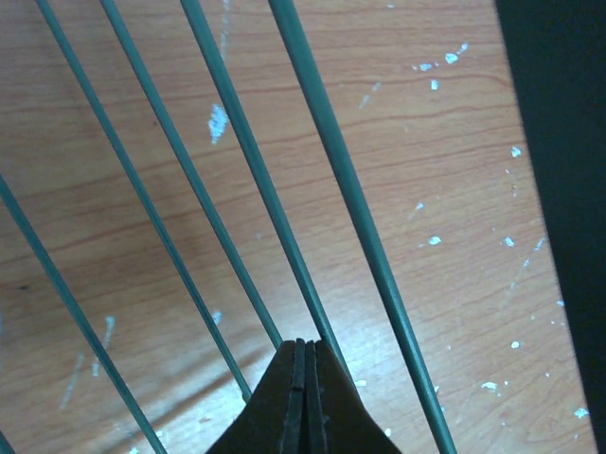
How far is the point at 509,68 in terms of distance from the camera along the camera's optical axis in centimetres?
18.3

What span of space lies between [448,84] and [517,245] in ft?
0.296

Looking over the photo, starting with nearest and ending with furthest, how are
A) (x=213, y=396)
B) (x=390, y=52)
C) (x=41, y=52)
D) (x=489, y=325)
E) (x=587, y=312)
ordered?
(x=41, y=52), (x=213, y=396), (x=390, y=52), (x=489, y=325), (x=587, y=312)

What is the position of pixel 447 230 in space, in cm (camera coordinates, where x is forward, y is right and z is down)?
(17.4, 6.9, 0.1)

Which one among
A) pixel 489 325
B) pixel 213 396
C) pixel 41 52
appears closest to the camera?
pixel 41 52

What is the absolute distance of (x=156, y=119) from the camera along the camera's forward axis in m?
0.125

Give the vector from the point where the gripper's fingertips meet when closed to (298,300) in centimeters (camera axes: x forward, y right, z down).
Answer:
(5.2, -0.2, -0.6)

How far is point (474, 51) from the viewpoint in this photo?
0.573 ft

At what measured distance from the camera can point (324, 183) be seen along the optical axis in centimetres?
14.9

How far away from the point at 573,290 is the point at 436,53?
0.153 metres

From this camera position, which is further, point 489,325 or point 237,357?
point 489,325

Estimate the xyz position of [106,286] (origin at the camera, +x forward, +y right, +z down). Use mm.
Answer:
(122, -64, 19)

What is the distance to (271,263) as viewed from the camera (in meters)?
0.143

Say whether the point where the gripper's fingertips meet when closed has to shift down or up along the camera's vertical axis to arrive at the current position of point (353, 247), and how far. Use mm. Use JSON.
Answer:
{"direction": "up", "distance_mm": 27}

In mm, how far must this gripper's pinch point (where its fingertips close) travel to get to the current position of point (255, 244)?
56

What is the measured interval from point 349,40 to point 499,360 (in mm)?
173

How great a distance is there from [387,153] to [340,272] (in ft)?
0.181

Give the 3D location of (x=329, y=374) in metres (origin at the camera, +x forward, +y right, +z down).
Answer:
(0.072, 0.006, 0.028)

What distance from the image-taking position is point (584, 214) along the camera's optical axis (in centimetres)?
20.6

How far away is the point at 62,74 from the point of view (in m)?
0.114

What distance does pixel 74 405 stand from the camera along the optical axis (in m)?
0.120

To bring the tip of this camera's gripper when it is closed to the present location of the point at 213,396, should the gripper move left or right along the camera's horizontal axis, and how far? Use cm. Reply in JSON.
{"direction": "left", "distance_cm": 3.3}

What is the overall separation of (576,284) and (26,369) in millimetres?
260

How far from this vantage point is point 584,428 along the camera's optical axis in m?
0.219

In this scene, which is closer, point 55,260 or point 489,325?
point 55,260

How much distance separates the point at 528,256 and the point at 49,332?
0.217 meters

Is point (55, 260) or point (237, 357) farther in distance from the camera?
point (237, 357)
